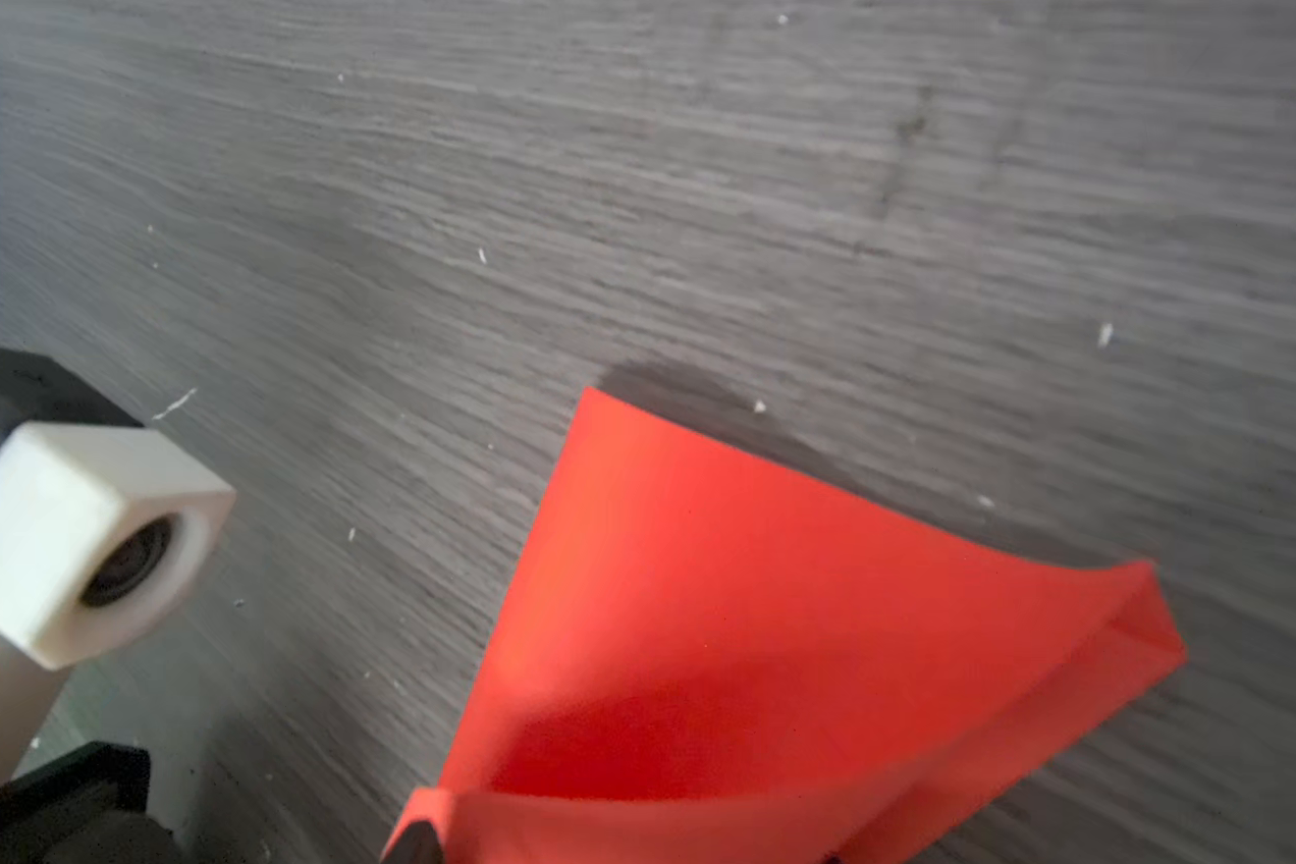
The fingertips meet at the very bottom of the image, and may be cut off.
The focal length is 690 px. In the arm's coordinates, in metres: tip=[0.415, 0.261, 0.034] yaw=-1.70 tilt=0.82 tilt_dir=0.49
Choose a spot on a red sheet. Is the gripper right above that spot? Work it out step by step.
Red sheet: at (773, 678)
Going straight down, the gripper lands at: (609, 858)
Error right in the image ≈ 0.020 m
Error up in the image ≈ 0.022 m
Image right, in the arm's axes = (cos(yaw), sin(yaw)) = (cos(-1.70), sin(-1.70)) = (-0.129, -0.992)
Image up, in the arm's axes = (-sin(yaw), cos(yaw)) = (0.992, -0.129)
Move = error right * image right + error up * image up = 0.020 * (-0.129, -0.992) + 0.022 * (0.992, -0.129) = (0.019, -0.023) m
New position = tip + move = (0.415, 0.261) + (0.019, -0.023) = (0.434, 0.238) m
Length of the move = sqrt(0.019^2 + (-0.023)^2) = 0.030 m
Lined up (within 0.02 m)? 0.030 >= 0.02, so no
